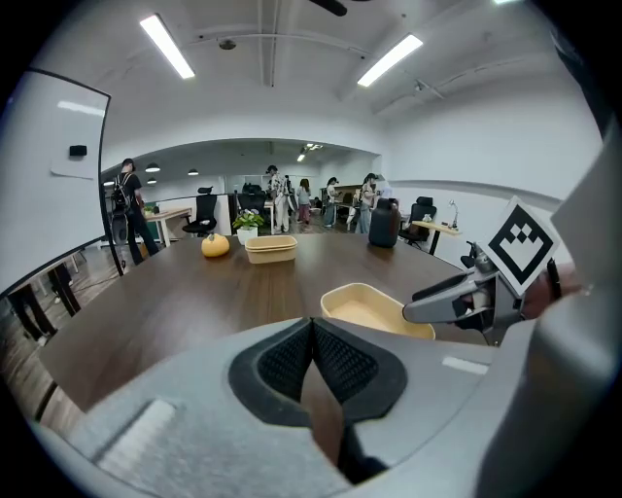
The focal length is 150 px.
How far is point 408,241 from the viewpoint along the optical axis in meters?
2.593

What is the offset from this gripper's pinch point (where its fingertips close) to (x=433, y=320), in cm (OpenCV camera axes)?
(13.0, 2.8, 1.4)

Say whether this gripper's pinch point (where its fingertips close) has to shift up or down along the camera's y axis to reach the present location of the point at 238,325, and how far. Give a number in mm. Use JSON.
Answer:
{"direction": "down", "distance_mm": 80}

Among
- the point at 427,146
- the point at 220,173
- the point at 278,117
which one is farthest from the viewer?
the point at 220,173

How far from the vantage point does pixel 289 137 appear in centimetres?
259.1

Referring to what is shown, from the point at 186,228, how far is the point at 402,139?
4830 millimetres

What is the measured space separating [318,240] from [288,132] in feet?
9.939

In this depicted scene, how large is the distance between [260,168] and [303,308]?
5.539 m

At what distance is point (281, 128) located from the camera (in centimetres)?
248.9

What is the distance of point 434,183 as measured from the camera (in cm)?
213.8

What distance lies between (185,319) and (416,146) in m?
3.847

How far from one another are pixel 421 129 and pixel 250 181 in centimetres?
511.5

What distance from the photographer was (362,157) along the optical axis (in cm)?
396.5

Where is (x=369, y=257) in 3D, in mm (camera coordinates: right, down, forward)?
(222, 36, 517)

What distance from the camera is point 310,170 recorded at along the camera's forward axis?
5168mm

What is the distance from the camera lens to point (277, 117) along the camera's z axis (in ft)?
7.797

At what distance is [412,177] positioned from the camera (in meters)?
2.525

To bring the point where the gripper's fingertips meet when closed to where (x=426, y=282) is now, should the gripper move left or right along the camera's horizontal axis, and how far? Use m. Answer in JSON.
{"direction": "right", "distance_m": 0.326}

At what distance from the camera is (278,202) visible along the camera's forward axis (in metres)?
3.437

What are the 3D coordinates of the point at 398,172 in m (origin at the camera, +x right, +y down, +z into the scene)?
(2.047, -1.722, 2.840)

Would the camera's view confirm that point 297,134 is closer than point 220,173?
Yes

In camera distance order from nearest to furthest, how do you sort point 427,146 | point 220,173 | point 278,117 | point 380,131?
point 427,146 → point 278,117 → point 380,131 → point 220,173

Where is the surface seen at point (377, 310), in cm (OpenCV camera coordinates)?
(12.6, 11.8, 24.6)

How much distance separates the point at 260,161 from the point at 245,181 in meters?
0.880

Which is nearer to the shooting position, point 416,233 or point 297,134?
point 416,233

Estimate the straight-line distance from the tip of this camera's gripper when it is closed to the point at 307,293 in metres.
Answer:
0.213
